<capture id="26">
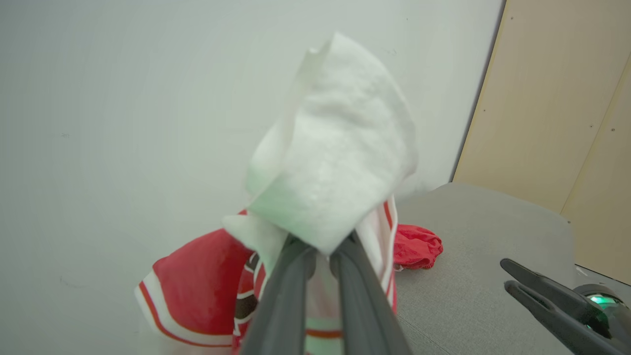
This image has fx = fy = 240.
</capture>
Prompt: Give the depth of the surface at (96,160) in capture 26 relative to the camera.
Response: Its depth is about 0.361 m.

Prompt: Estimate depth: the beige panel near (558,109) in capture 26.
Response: 1.039 m or so.

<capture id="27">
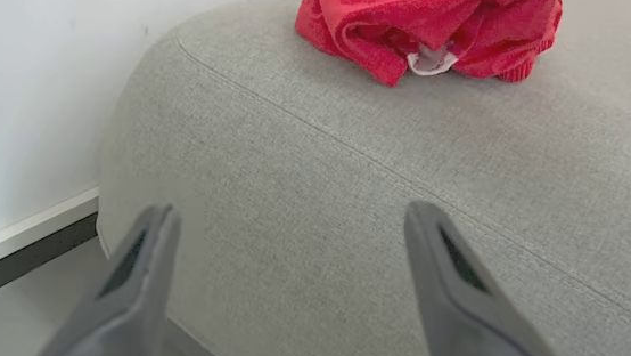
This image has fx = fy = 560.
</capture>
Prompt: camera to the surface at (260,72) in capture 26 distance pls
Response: Maybe 0.499 m.

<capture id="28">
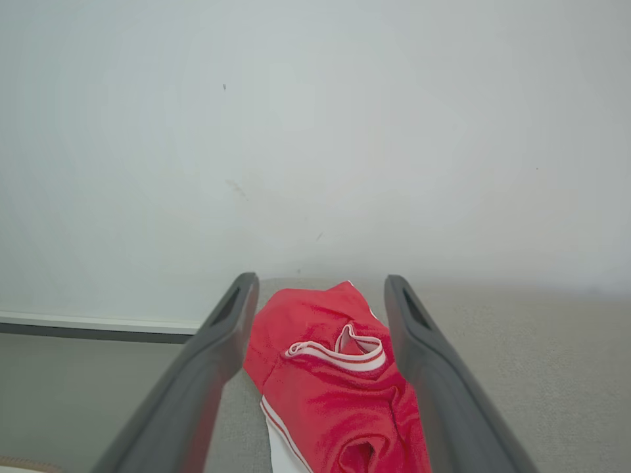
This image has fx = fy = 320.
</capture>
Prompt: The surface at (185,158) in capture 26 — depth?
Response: The camera is 0.451 m from the surface at (185,158) in capture 26.

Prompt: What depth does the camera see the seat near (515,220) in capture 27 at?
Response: About 0.337 m from the camera.

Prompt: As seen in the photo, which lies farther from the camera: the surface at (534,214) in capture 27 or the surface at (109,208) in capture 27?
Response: It's the surface at (109,208) in capture 27.

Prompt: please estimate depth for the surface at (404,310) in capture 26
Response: Estimated at 0.467 m.

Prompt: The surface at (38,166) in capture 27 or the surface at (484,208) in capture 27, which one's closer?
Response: That would be the surface at (484,208) in capture 27.

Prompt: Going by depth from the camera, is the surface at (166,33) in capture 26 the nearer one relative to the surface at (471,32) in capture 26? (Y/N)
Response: Y

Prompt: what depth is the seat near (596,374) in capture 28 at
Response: I'd estimate 0.404 m.

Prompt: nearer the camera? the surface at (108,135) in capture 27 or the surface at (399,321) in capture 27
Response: The surface at (399,321) in capture 27 is in front.

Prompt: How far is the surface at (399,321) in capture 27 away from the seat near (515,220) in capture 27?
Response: Estimated: 0.092 m.

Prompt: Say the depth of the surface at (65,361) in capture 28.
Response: About 0.721 m from the camera.

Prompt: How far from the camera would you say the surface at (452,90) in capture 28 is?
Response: 0.473 m from the camera.

